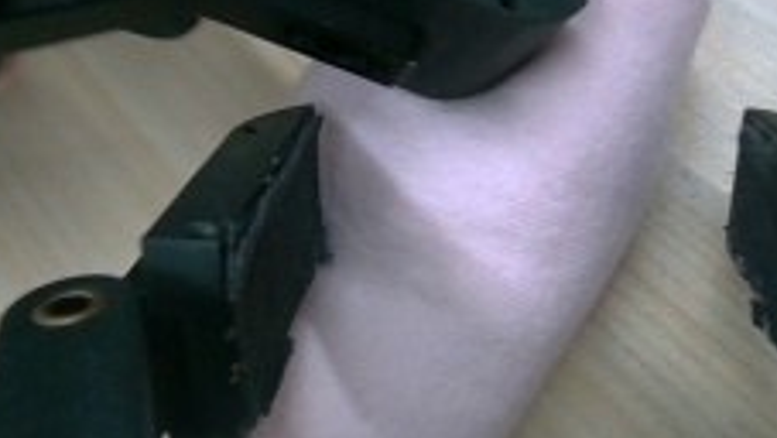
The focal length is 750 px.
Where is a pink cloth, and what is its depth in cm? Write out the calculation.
Location: (484, 189)
Edges: (327, 198), (605, 283)
Size in the image = √((605 - 327)² + (283 - 198)²) = 291 px
Actual size ≈ 3.5 cm
Depth = focal length × actual size / size in the image = 750 × 3.5 / 291 = 9.0 cm
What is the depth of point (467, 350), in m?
0.10
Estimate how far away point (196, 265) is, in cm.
6.3
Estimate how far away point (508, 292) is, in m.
0.09
